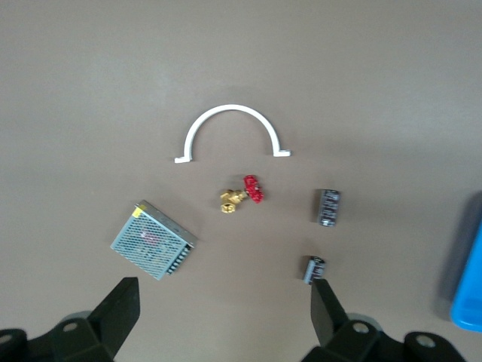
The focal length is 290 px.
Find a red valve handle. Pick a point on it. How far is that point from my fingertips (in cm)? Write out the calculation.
Where the fingertips would meet: pixel (225, 294), depth ≈ 16.4 cm
Red valve handle: pixel (253, 188), depth ≈ 49.3 cm
Forward = object depth − fingertip depth = 49.3 − 16.4 = 32.9 cm
Right of the fingertips ≈ 2.7 cm
Down from the fingertips ≈ -5.4 cm
Total distance = √(forward² + right² + down²) = √(32.9² + 2.7² + (-5.4)²) = 33.4 cm
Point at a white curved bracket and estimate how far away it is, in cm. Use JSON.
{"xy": [279, 152], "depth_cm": 49.5}
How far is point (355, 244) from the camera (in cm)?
54.7
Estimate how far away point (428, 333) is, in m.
0.099
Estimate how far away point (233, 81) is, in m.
0.497
